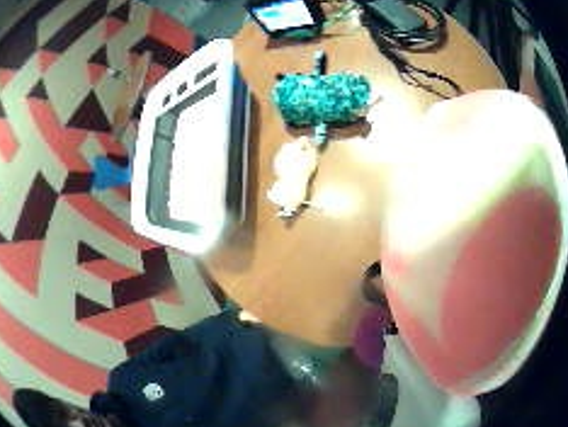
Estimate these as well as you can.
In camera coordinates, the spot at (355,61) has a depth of 251 millimeters.
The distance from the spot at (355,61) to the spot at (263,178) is 267 millimeters.
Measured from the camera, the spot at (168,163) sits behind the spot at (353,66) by 165 millimeters.
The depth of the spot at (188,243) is 255 millimeters.
